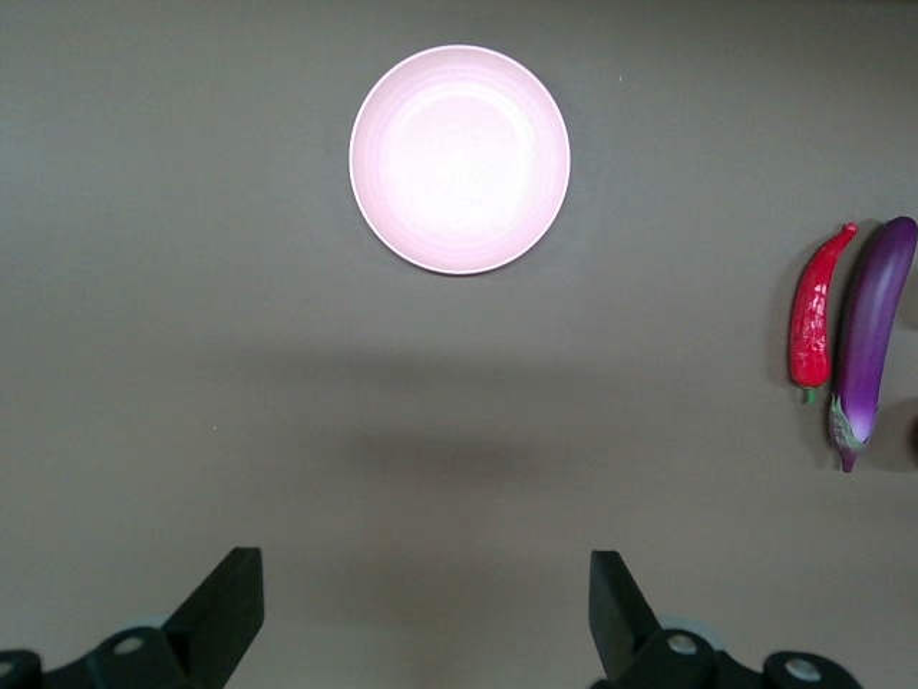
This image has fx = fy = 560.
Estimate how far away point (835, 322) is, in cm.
54.9
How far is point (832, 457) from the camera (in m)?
0.57
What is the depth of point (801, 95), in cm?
51.4
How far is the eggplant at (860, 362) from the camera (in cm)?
53.4
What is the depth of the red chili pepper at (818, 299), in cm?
53.8
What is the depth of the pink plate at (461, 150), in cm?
49.3
